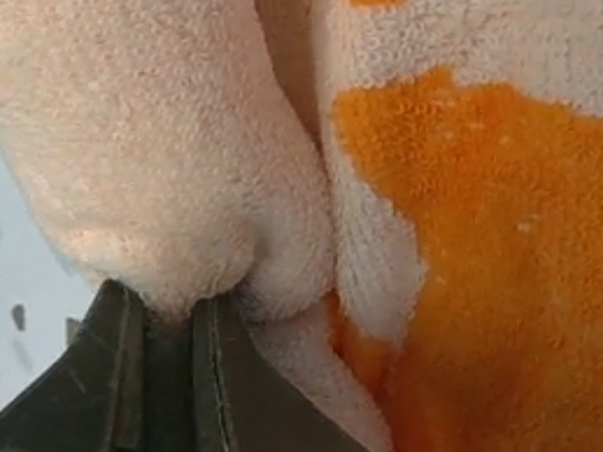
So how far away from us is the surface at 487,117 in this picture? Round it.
5 inches
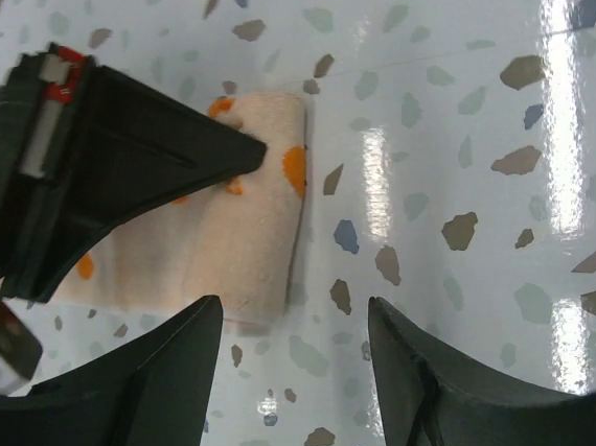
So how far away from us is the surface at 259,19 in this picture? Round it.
9 inches
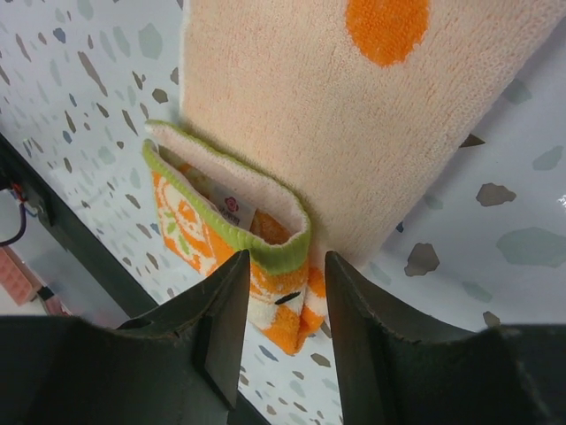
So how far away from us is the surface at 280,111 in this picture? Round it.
6 inches
